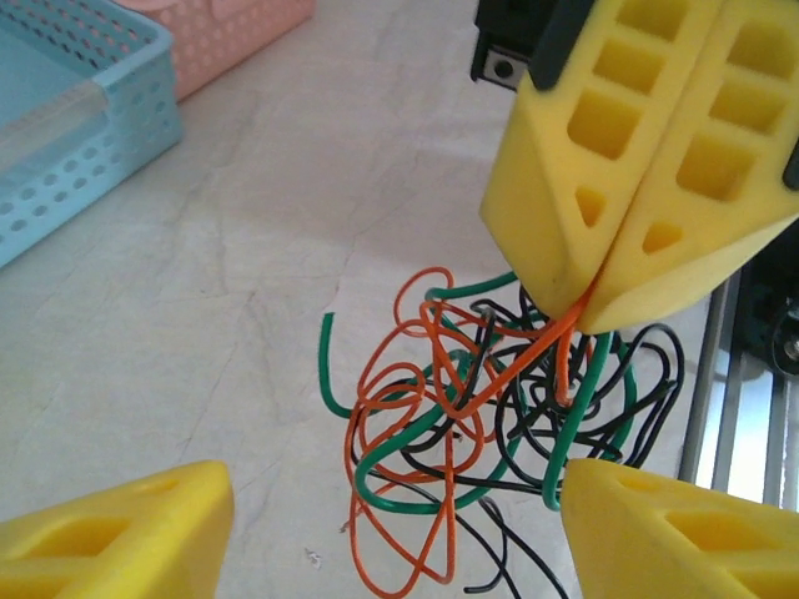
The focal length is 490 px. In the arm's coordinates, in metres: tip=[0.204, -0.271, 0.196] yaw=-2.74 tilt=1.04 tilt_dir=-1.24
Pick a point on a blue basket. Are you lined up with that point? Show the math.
Blue basket: pixel (93, 137)
Spot straight below the gripper: (354, 567)
Gap right in the picture: about -0.172 m
Gap up in the picture: about 0.227 m
Picture right, in the arm's axes = (cos(yaw), sin(yaw)) = (cos(-2.74), sin(-2.74)) = (-0.920, -0.391)
Picture up, in the arm's axes = (-sin(yaw), cos(yaw)) = (0.391, -0.920)
Move = gap right * picture right + gap up * picture up = -0.172 * (-0.920, -0.391) + 0.227 * (0.391, -0.920) = (0.247, -0.142) m
Goal = tip + move = (0.204, -0.271) + (0.247, -0.142) = (0.451, -0.413) m
Distance to move = sqrt(0.247^2 + (-0.142)^2) = 0.285 m
Lined up (within 0.02 m)? 0.285 >= 0.02, so no
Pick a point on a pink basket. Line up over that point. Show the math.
Pink basket: pixel (217, 31)
Spot straight below the gripper: (354, 567)
Gap right in the picture: about -0.122 m
Gap up in the picture: about 0.360 m
Picture right, in the arm's axes = (cos(yaw), sin(yaw)) = (cos(-2.74), sin(-2.74)) = (-0.920, -0.391)
Picture up, in the arm's axes = (-sin(yaw), cos(yaw)) = (0.391, -0.920)
Move = gap right * picture right + gap up * picture up = -0.122 * (-0.920, -0.391) + 0.360 * (0.391, -0.920) = (0.253, -0.283) m
Goal = tip + move = (0.204, -0.271) + (0.253, -0.283) = (0.457, -0.554) m
Distance to move = sqrt(0.253^2 + (-0.283)^2) = 0.380 m
Already lined up (within 0.02 m)? 0.380 >= 0.02, so no
